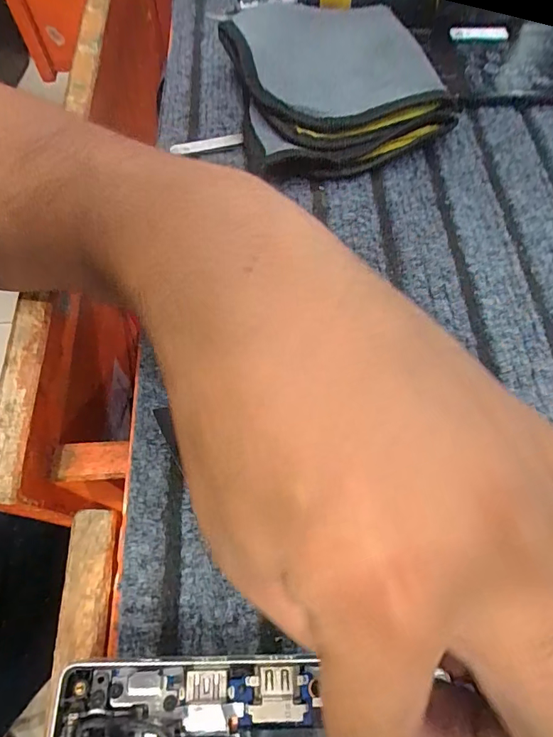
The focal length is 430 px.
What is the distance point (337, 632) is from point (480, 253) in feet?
0.699

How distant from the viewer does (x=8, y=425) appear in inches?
7.16

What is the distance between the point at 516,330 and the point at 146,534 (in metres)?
0.190

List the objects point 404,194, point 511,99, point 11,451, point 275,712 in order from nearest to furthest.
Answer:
1. point 275,712
2. point 11,451
3. point 404,194
4. point 511,99

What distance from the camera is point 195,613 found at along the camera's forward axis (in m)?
0.153

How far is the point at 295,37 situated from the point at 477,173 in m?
0.144

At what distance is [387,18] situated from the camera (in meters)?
0.285

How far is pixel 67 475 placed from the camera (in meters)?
0.195

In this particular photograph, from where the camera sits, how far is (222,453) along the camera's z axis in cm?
8.5

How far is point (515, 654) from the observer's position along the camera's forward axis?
0.074m

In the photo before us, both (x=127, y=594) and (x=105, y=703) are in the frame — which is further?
(x=127, y=594)

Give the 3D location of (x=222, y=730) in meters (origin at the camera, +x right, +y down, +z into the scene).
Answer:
(-0.016, 0.108, 0.128)

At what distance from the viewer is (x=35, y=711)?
74.2cm

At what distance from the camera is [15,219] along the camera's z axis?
14.1 centimetres

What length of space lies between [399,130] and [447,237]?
0.240 feet

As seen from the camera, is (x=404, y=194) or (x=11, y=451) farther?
(x=404, y=194)

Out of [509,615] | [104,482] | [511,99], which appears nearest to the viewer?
[509,615]

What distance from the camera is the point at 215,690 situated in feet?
0.439

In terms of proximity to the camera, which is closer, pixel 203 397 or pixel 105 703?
pixel 203 397

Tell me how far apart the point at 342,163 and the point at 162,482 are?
19.5cm

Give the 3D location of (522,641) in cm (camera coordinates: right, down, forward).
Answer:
(4.2, 4.7, 7.3)

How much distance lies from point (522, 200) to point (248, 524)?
0.832 ft

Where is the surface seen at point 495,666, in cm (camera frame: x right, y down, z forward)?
(3.9, 5.3, 7.6)
